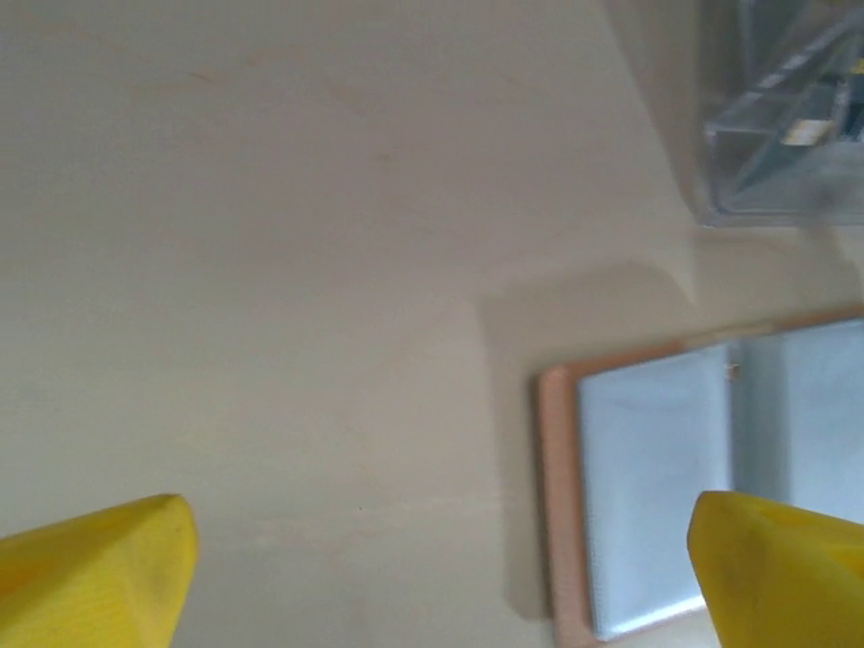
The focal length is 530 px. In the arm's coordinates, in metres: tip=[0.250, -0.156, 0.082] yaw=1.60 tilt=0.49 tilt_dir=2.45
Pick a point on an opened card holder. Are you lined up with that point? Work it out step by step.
Opened card holder: at (648, 486)
Where the gripper would land: (364, 424)
Error right in the picture ≈ 0.096 m
Error up in the picture ≈ -0.030 m
Picture right, in the arm's axes = (cos(yaw), sin(yaw)) = (cos(1.60), sin(1.60)) = (-0.029, 1.000)
Picture up, in the arm's axes = (-sin(yaw), cos(yaw)) = (-1.000, -0.029)
Move = error right × picture right + error up × picture up = 0.096 × (-0.029, 1.000) + (-0.030) × (-1.000, -0.029) = (0.027, 0.097) m
New position = tip + move = (0.250, -0.156) + (0.027, 0.097) = (0.277, -0.059) m
Distance to move = √(0.027² + 0.097²) = 0.101 m
Lined up (within 0.02 m)? 0.101 ≥ 0.02, so no
